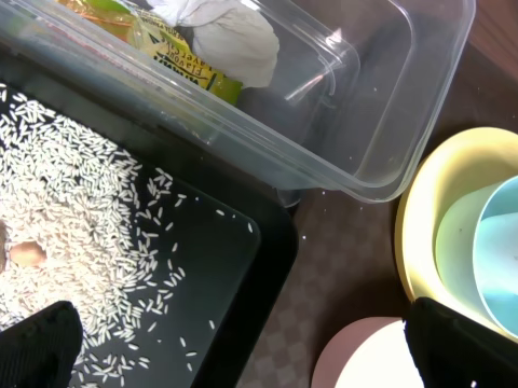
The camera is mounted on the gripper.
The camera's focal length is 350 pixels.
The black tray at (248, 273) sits 14 centimeters from the gripper's fingertips.
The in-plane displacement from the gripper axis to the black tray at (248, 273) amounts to 1 centimeter to the right and 8 centimeters down.
